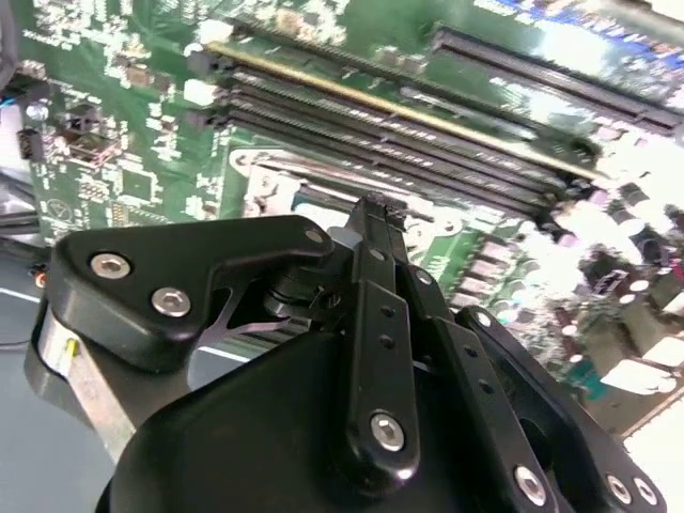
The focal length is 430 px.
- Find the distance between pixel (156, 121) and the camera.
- 174 millimeters.
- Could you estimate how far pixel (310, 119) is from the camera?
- 163 millimeters.
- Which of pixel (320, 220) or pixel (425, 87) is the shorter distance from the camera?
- Pixel (425, 87).
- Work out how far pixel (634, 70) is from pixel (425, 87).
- 70 millimeters.
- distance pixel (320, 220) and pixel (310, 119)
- 43 millimeters.
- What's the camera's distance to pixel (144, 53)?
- 158 millimeters.
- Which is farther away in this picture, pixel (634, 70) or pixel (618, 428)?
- Pixel (618, 428).
